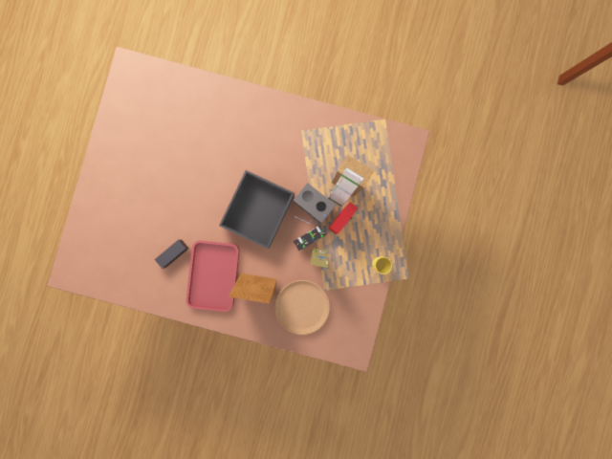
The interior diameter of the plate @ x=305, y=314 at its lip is 6.7 inches.
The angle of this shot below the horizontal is 88 deg.
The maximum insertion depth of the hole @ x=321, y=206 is 2.0 inches.
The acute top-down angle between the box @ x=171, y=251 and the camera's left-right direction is 40 deg.
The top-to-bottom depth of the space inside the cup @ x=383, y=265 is 2.5 inches.
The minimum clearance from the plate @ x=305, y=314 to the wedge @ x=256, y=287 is 0.5 inches.
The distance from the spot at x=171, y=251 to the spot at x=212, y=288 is 6.9 inches.
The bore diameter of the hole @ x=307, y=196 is 1.4 inches.
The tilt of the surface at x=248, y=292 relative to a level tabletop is 71 deg.
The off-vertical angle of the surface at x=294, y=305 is 90 deg.
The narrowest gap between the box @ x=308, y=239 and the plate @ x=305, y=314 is 3.7 inches.
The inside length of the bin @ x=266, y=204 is 7.2 inches.
